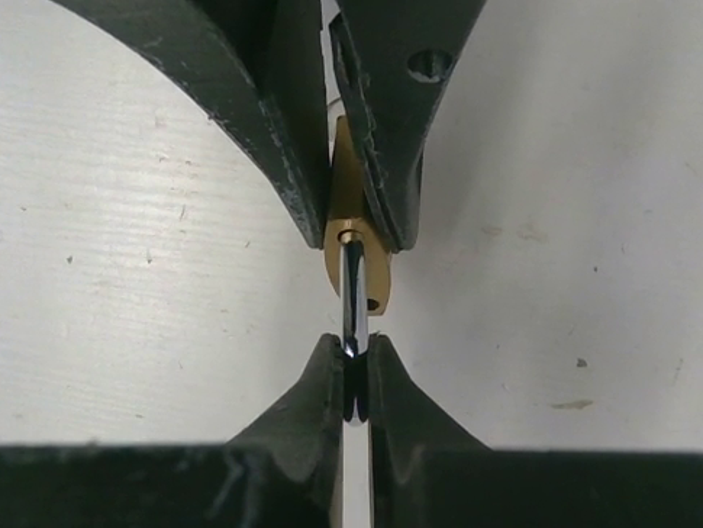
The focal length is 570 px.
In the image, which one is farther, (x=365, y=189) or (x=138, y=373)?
(x=138, y=373)

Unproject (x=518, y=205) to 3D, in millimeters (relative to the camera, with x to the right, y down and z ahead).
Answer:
(59, -21, 197)

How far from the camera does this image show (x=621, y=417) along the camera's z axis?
0.208m

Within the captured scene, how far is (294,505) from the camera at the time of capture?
4.5 centimetres

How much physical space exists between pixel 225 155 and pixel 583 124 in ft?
0.406

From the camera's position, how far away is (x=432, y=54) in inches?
3.37

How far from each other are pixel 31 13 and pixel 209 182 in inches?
3.18

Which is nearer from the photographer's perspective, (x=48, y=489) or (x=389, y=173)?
(x=48, y=489)

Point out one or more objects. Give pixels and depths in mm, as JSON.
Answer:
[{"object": "shackle", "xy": [354, 295], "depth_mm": 141}]

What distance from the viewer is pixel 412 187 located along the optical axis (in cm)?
13.3

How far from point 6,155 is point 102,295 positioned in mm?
58

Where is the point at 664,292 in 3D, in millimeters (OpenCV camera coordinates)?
(113, 10, 200)

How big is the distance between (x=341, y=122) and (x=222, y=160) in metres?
0.058

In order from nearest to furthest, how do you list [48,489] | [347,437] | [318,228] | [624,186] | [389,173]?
[48,489] → [347,437] → [389,173] → [318,228] → [624,186]

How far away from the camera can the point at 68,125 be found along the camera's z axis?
198 mm

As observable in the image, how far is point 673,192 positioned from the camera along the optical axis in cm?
19.4

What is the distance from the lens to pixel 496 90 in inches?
7.52

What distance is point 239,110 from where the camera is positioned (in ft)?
0.349
